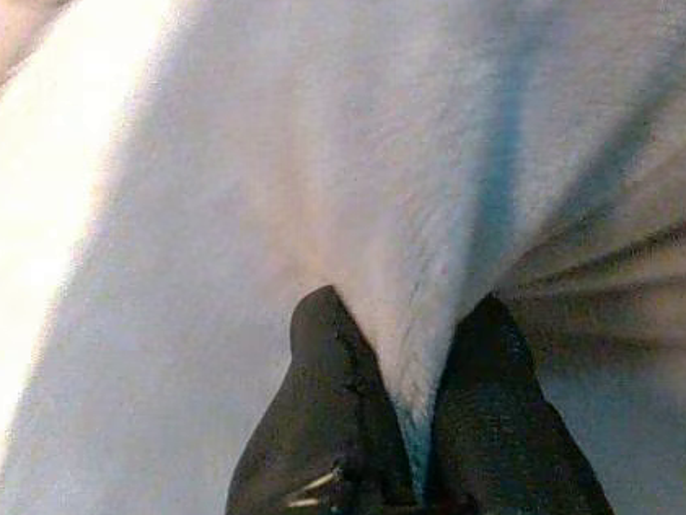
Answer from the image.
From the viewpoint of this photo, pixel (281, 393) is 0.07 m away.
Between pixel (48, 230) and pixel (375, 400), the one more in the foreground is pixel (375, 400).
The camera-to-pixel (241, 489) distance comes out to 0.06 m.
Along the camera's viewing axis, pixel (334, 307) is 0.07 m out.
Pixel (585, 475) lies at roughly 0.06 m from the camera.
